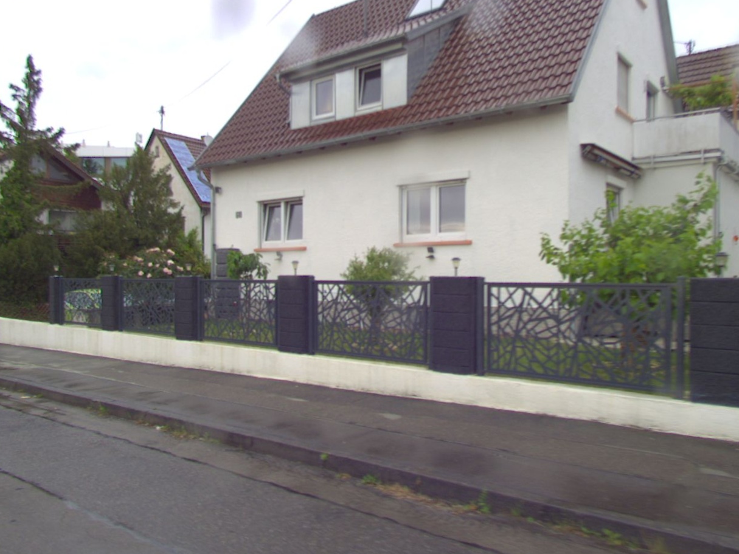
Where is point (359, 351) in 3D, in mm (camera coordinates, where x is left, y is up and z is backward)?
(153, -1120, -9366)

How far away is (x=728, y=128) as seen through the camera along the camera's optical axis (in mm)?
12982

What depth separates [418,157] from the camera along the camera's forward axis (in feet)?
40.3

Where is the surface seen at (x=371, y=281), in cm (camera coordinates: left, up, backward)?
(-3, -7, -955)

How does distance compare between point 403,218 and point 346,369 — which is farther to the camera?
point 403,218

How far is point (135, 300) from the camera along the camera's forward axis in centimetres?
1423

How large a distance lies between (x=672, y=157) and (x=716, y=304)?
8.58 m

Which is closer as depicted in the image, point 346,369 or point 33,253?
point 346,369

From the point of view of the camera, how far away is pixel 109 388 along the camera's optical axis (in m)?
12.3

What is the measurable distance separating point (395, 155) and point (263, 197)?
4.09 m

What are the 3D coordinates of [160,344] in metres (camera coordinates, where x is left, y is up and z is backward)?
(3.79, -1.19, -10.95)

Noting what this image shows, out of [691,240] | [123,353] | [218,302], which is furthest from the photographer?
[123,353]

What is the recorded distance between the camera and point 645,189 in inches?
523

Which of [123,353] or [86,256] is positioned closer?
[123,353]

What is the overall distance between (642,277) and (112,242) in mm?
26703

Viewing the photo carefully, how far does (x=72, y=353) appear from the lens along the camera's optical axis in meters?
13.2

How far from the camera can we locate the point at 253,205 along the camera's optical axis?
1552cm

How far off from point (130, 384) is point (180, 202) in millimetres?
27624

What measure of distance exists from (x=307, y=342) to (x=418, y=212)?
520cm

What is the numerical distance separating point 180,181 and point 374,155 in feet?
90.2

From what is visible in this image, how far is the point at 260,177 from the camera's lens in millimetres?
15326

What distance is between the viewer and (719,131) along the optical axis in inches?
485

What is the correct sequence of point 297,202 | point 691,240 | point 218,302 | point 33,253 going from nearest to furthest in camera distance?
point 691,240 < point 218,302 < point 297,202 < point 33,253
